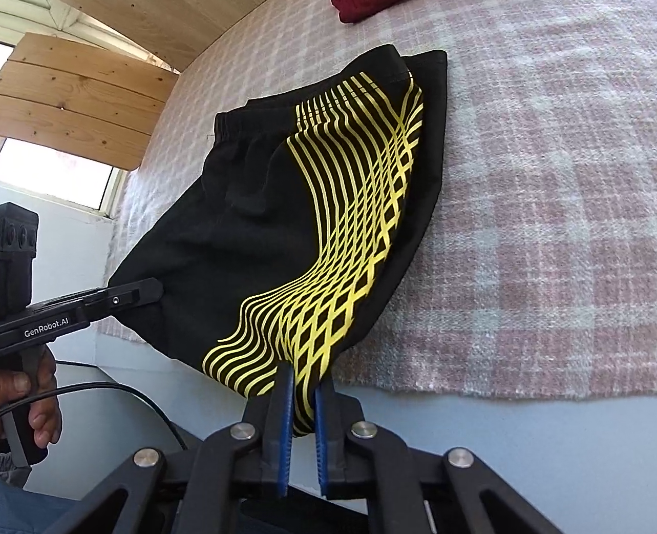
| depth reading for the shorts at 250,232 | 0.22 meters |
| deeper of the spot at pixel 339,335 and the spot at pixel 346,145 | the spot at pixel 346,145 |
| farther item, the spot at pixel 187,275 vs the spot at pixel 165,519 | the spot at pixel 187,275 |
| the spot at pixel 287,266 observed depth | 0.20 meters |
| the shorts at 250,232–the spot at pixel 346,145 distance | 0.09 meters |
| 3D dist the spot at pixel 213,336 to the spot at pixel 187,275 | 0.06 meters |
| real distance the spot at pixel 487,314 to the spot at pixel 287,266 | 0.12 meters |
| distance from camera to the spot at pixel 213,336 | 0.20 meters |
